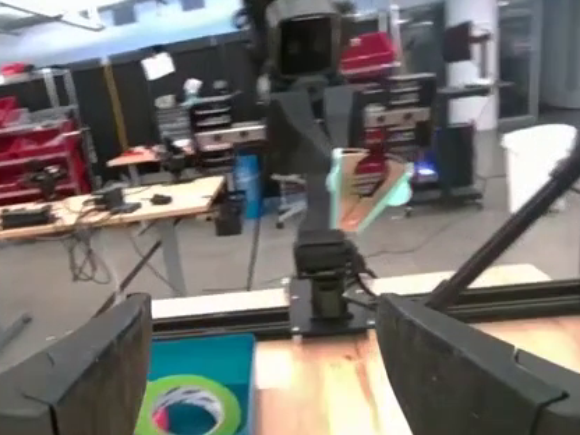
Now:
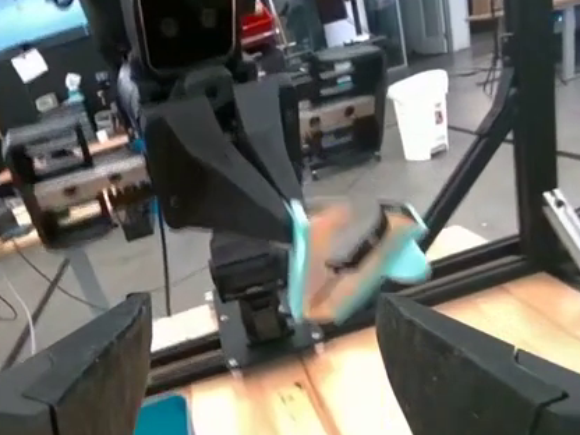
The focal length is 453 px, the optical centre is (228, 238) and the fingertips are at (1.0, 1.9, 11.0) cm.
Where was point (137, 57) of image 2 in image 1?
[273, 65]
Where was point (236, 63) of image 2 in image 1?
[333, 75]
